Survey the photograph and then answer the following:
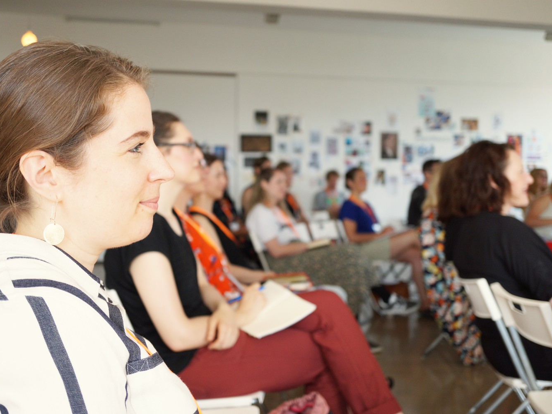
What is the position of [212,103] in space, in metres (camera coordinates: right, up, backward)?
(-0.82, 1.34, -6.07)

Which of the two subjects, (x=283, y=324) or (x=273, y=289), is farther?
(x=273, y=289)

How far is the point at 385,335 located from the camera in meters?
3.52

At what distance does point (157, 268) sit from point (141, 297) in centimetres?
11

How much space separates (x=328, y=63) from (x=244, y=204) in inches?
102

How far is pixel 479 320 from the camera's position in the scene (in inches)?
78.6

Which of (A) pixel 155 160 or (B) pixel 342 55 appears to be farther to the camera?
(B) pixel 342 55

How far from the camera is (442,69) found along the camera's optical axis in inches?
263

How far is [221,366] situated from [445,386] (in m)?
1.66

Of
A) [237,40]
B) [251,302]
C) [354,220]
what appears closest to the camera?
[251,302]

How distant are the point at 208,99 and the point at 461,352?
439 centimetres

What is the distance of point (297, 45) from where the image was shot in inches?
244

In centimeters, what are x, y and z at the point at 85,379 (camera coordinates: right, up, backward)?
(-23, -21, -57)

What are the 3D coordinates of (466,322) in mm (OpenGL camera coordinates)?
(1104, -668, -2733)

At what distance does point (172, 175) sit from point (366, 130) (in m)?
6.05

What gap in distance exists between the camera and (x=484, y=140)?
91.5 inches

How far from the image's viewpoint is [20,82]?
68 centimetres

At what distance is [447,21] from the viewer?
3401mm

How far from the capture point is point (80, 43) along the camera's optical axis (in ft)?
2.58

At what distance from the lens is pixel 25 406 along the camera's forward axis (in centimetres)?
55

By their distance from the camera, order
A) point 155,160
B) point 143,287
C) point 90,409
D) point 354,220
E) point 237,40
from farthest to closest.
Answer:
point 237,40
point 354,220
point 143,287
point 155,160
point 90,409

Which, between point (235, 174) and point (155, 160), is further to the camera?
point (235, 174)

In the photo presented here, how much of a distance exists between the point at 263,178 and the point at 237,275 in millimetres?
1224
